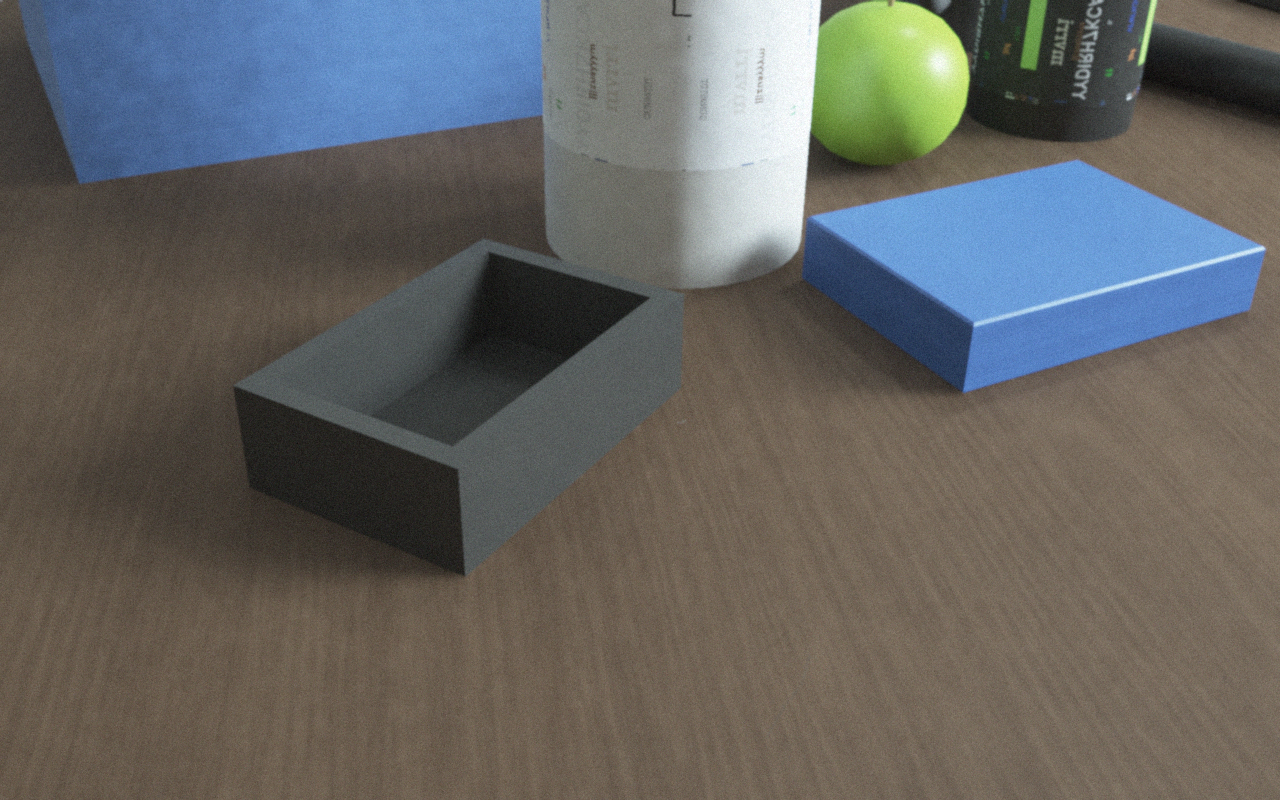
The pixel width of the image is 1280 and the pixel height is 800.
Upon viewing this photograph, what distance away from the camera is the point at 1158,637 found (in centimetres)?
29.7

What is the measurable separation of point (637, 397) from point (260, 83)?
9.54 inches

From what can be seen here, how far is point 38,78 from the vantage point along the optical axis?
60.9cm

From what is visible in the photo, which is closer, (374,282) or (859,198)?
(374,282)

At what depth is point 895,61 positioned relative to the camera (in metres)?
0.493

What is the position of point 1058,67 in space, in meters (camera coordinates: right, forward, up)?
(0.166, 0.542, 0.132)

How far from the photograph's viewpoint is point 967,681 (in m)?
0.284

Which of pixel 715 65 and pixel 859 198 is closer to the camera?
pixel 715 65

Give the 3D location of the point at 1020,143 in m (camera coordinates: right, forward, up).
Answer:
(0.154, 0.555, 0.104)

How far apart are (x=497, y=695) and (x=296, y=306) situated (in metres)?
0.187

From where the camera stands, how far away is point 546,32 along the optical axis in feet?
1.395

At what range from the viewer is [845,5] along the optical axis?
730 millimetres

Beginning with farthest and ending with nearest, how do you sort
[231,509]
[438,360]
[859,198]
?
[859,198], [438,360], [231,509]

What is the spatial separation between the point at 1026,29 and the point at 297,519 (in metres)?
0.361

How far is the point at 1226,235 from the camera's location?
42.5 centimetres

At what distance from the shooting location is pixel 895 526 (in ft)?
1.083

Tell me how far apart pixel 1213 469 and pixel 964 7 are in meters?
0.361

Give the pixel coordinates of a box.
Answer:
(1027, 271)
